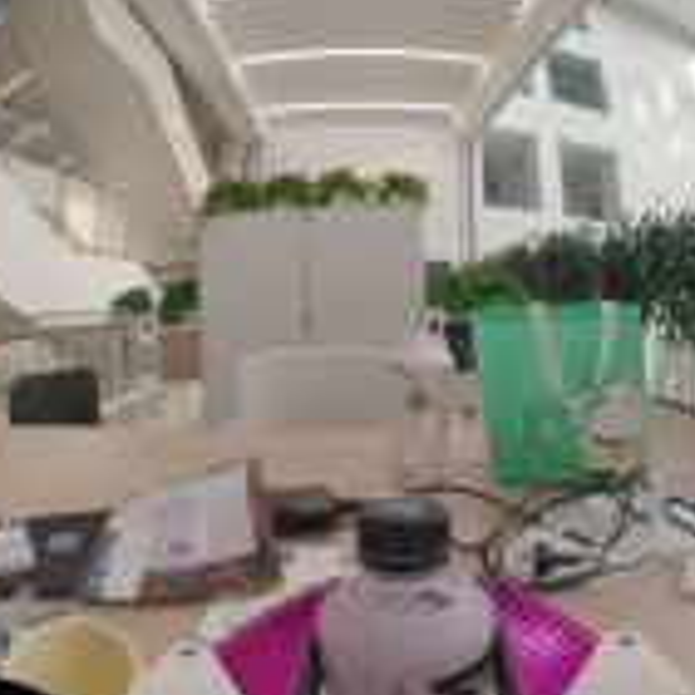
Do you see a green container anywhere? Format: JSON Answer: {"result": true}
